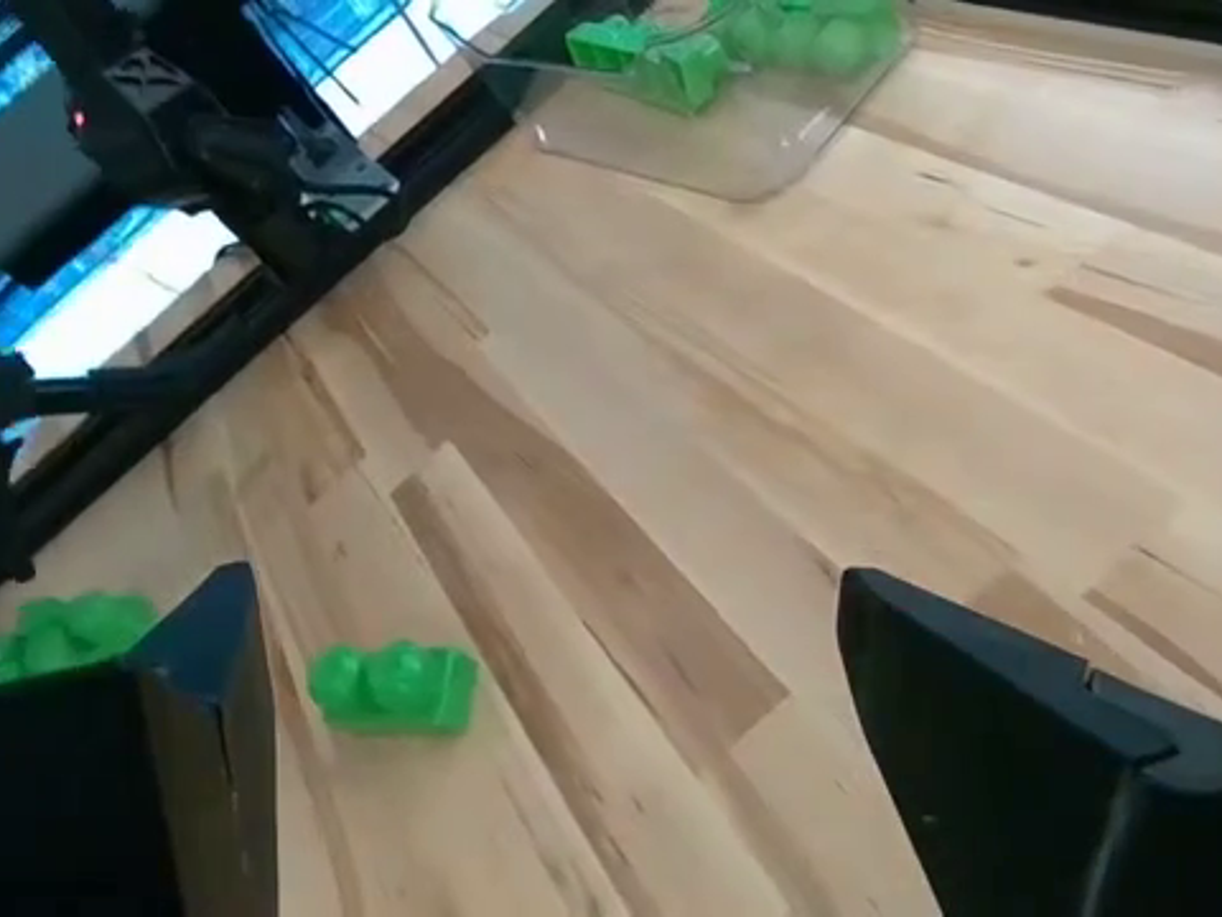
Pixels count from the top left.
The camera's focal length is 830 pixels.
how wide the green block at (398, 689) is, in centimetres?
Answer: ~3.7 centimetres
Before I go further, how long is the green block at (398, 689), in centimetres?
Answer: ~6.7 centimetres
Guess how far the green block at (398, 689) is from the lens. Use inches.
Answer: ~12.8 inches
